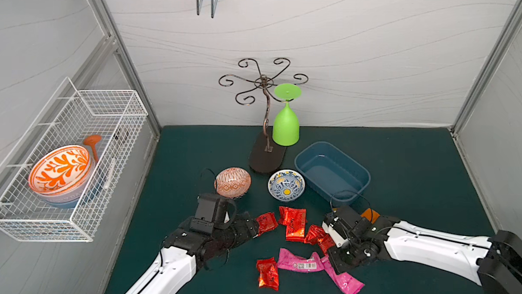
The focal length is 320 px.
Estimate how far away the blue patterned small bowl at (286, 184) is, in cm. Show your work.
Actual span ≈ 12.8 cm
Edges: (267, 184), (306, 184)
Span in the image = 306 - 267 = 39 px
Depth = focal length × actual span / span in the image = 320 × 12.8 / 39 = 105.0 cm
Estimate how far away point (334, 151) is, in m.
1.102
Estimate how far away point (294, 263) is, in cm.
85.9
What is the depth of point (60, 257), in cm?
74.4
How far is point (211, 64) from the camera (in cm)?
105.6
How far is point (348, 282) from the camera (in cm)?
82.7
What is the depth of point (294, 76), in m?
0.922
